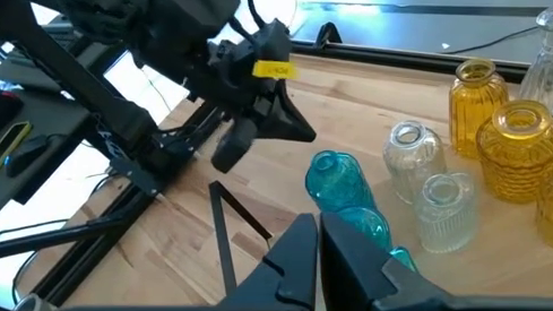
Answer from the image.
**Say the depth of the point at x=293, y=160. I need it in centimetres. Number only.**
61.9

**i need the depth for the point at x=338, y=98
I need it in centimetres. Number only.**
66.3

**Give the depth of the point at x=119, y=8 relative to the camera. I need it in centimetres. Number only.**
33.5

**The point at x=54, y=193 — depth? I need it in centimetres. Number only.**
89.8

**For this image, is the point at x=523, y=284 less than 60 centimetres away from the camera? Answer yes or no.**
yes

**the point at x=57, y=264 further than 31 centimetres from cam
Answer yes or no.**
yes

